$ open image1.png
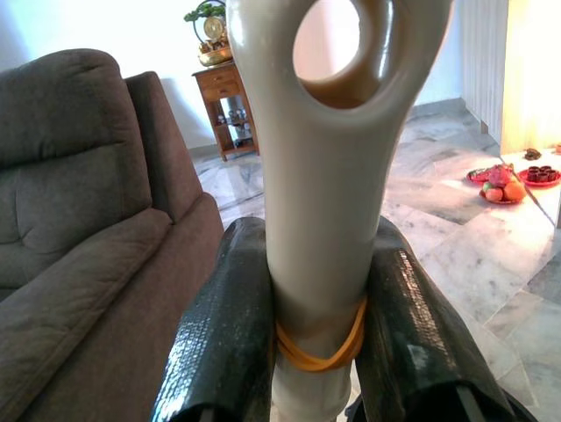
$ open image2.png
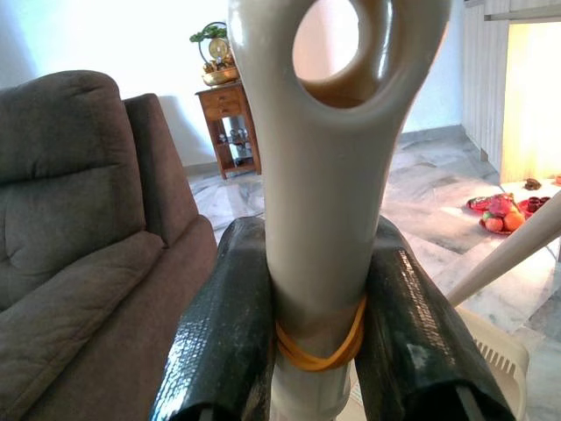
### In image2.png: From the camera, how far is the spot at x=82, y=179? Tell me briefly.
About 0.811 metres.

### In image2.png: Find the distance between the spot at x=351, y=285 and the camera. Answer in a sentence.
The camera is 0.066 metres from the spot at x=351, y=285.

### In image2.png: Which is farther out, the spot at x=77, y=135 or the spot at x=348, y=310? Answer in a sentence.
The spot at x=77, y=135 lies farther out.

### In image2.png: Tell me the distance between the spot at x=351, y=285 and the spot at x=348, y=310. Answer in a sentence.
It's about 0.006 metres.

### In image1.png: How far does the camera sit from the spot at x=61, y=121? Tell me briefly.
Somewhere near 0.812 metres.

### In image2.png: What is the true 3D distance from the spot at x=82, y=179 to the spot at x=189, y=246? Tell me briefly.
Best guess: 0.311 metres.

